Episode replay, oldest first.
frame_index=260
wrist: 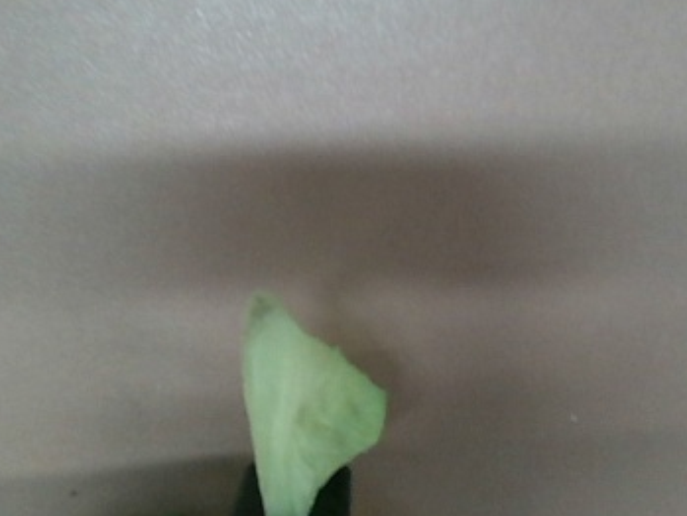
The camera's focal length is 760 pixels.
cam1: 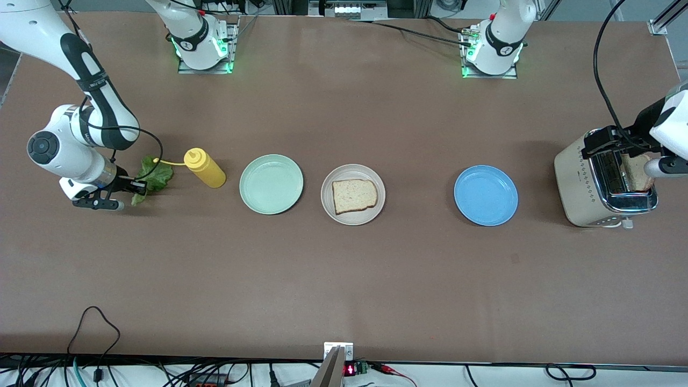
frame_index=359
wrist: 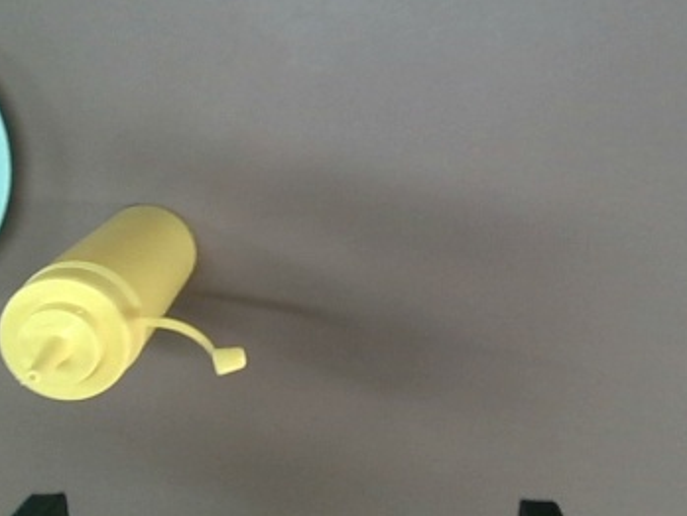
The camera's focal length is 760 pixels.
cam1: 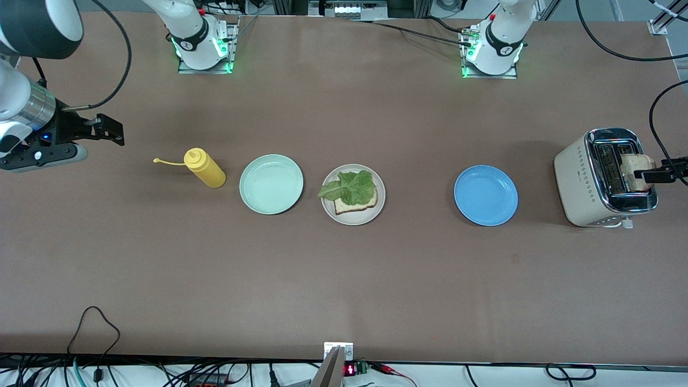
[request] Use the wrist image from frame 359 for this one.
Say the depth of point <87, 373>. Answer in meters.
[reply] 0.351 m
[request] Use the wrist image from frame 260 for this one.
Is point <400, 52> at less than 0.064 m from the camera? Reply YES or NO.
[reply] NO
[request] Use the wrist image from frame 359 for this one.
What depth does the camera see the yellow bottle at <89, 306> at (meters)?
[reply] 0.351 m
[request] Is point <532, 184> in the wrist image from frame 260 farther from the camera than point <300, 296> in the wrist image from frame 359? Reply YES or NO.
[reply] NO
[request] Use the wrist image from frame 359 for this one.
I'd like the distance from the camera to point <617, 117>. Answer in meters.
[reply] 0.492 m
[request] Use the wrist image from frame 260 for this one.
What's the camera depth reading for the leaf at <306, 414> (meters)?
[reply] 0.141 m
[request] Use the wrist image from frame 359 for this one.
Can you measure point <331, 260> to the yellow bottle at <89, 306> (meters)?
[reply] 0.199 m
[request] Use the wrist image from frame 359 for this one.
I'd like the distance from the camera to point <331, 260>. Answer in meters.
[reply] 0.517 m
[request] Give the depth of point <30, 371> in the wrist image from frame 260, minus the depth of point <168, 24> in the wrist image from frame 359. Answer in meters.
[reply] -0.308 m
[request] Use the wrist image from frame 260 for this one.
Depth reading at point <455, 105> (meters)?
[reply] 0.153 m
